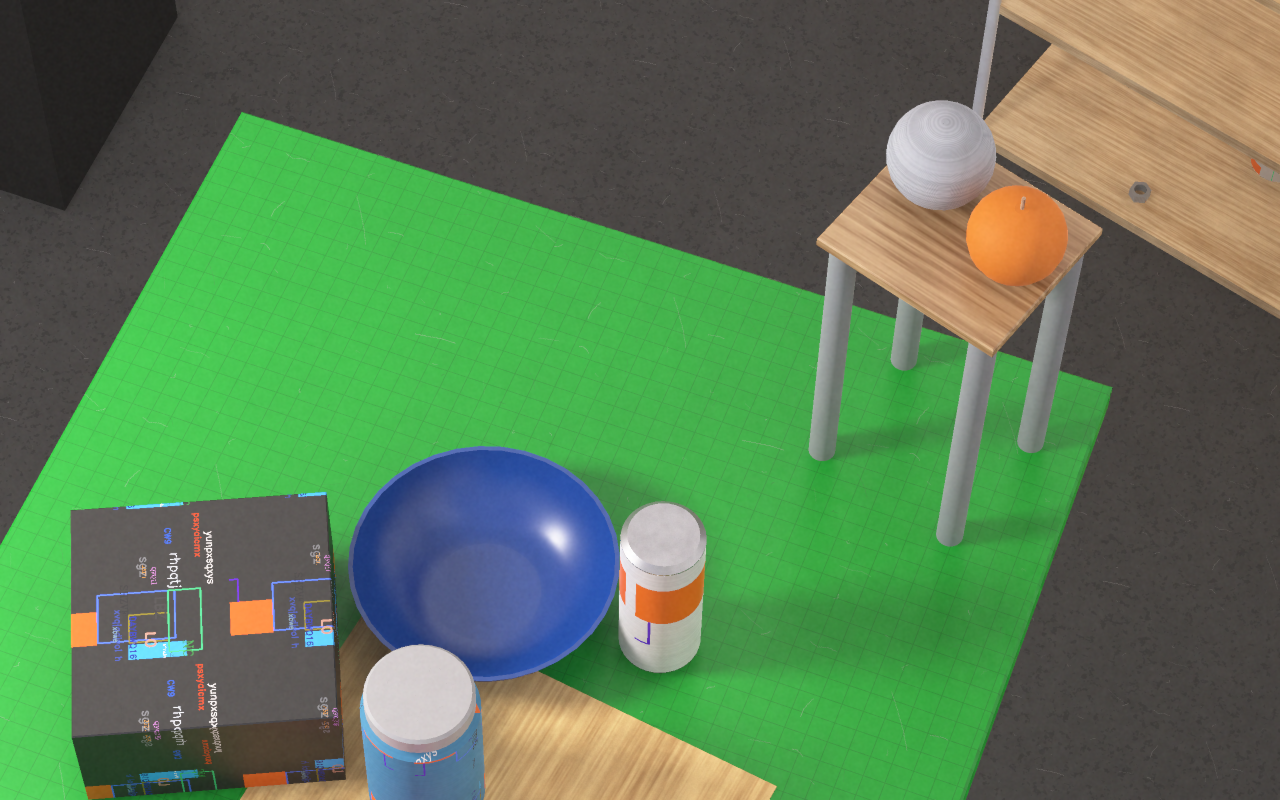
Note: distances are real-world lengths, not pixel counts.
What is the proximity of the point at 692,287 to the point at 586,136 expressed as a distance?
1220 mm

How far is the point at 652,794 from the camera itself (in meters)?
2.166

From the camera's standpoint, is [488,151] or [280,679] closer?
[280,679]

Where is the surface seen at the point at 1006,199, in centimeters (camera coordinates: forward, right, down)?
(205.2, 21.8, -12.0)

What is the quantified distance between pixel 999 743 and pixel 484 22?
3.244 ft

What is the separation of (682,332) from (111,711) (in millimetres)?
497

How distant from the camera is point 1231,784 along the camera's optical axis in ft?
10.443

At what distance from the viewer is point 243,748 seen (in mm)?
2120

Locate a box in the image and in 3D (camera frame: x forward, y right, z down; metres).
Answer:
[205,646], at (2.122, -0.268, 0.152)

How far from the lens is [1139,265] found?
3.500 meters

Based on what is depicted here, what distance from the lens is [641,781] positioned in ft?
7.124

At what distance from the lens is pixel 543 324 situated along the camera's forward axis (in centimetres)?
236.0

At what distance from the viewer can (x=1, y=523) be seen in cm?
331.5

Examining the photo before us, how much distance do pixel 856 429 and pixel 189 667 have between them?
491 mm

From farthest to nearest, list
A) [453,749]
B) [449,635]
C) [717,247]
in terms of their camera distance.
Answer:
[717,247], [449,635], [453,749]

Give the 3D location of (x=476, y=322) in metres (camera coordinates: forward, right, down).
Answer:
(2.360, -0.112, -0.053)

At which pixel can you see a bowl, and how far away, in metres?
[485, 560], 2.252 metres

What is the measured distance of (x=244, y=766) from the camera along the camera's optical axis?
7.021ft

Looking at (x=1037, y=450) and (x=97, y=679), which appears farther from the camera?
(x=1037, y=450)
